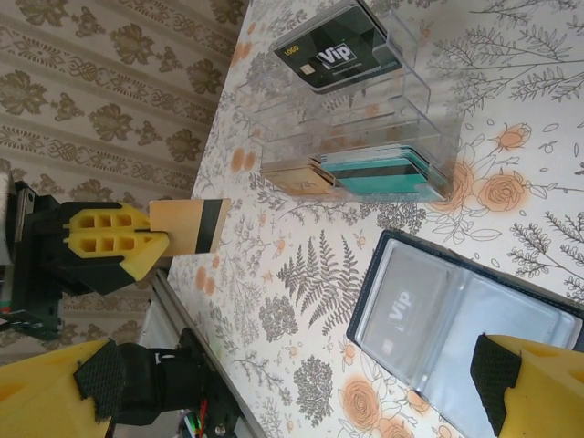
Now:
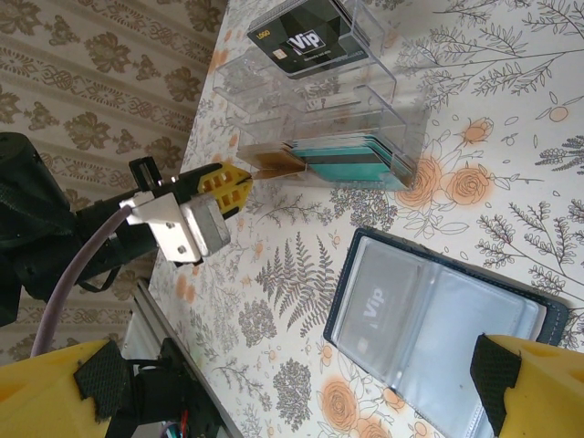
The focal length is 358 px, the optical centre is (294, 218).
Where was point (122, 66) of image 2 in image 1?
[146, 57]
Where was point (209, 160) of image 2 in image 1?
[231, 153]
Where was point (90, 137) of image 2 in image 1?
[114, 128]
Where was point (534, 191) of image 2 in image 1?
[572, 201]
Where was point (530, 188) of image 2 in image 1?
[569, 198]
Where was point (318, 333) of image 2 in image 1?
[341, 332]
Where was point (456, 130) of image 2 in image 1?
[491, 135]
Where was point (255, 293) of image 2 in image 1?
[276, 289]
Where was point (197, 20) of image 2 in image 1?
[220, 12]
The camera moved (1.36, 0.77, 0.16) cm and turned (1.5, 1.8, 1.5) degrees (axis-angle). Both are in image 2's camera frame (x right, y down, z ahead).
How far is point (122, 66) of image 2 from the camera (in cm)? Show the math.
In image 1: (146, 57)
Lens distortion: small
Corrected for the turn = (146, 57) rotated by (-1.5, -1.8, -1.5) degrees = (130, 70)
Parallax in x = 130 − 122 = 8 px, too small to triangulate
Depth by eye ≈ 63.2 cm
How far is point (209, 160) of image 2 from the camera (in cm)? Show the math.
In image 1: (231, 153)
Lens distortion: small
Corrected for the turn = (231, 153) rotated by (-1.5, -1.8, -1.5) degrees = (218, 164)
Parallax in x = 218 − 209 = 9 px, too small to triangulate
Depth by eye ≈ 58.1 cm
